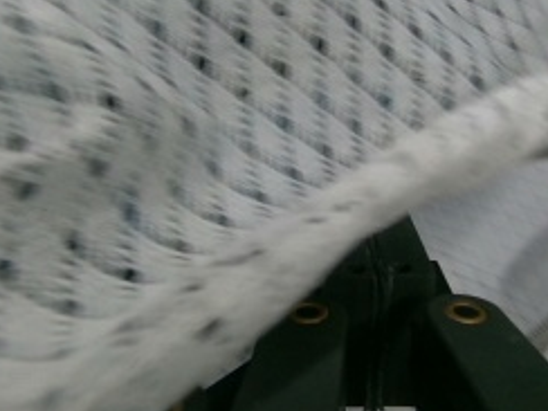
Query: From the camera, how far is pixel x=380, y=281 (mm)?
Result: Its depth is about 79 mm.
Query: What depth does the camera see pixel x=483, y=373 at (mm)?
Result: Somewhere near 54 mm.
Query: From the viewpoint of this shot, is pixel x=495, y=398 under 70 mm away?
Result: yes
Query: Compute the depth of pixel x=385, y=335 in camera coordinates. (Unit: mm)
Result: That's 77 mm.
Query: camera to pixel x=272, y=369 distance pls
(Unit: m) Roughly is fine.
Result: 0.06 m.
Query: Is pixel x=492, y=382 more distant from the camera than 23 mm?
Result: yes
